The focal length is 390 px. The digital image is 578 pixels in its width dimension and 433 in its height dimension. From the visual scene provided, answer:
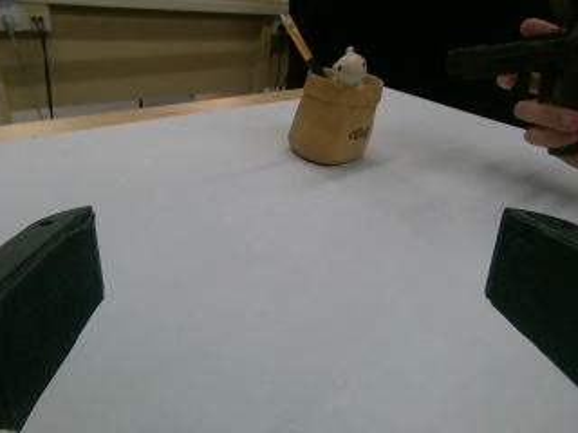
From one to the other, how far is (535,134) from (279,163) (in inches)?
9.57

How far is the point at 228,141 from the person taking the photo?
40.6cm

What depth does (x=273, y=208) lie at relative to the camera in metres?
0.30

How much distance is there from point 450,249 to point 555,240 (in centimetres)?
21.7

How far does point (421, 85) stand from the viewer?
1.13m

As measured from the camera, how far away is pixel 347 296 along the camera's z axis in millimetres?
230

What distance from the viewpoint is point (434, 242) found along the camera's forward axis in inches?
11.69

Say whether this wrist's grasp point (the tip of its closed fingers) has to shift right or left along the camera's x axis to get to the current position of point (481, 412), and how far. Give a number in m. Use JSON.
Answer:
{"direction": "right", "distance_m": 0.085}

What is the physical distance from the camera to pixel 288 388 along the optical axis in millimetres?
172

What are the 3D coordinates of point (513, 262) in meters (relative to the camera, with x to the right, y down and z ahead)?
(0.052, 0.011, 0.095)

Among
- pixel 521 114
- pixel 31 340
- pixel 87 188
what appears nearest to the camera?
pixel 31 340

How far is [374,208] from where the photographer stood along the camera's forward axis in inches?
12.91

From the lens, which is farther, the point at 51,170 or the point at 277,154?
the point at 277,154

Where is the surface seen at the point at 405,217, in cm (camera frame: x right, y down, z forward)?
(9.2, 0.1, 32.4)

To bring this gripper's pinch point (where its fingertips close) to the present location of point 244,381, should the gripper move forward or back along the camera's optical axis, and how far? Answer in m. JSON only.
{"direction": "forward", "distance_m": 0.058}

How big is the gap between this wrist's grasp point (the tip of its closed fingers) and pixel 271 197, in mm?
206

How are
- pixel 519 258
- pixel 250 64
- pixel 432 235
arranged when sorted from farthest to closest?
pixel 250 64, pixel 432 235, pixel 519 258

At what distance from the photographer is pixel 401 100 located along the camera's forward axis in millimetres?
660

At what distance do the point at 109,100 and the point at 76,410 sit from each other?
1.65 m

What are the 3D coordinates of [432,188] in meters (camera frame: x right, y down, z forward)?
(0.133, -0.026, 0.380)

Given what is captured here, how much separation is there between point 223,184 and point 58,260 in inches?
10.08

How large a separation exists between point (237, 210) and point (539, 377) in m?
0.20

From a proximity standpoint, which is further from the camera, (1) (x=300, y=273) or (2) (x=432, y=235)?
(2) (x=432, y=235)

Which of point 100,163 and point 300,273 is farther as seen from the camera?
point 100,163

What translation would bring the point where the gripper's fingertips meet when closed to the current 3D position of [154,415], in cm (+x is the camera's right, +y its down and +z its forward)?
(-5.2, 7.7, 3.7)

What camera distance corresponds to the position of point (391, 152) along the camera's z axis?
1.465ft
